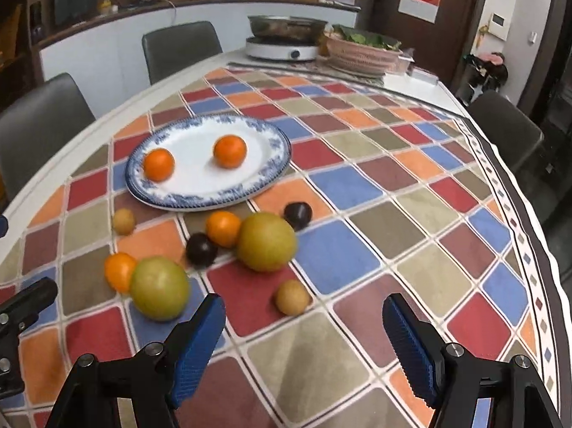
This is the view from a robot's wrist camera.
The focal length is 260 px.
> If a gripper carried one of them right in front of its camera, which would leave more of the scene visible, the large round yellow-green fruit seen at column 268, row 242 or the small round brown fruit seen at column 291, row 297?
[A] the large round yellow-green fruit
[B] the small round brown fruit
[B]
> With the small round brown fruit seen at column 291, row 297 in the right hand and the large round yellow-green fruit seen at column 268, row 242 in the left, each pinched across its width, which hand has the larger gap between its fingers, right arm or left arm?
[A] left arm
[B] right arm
[A]
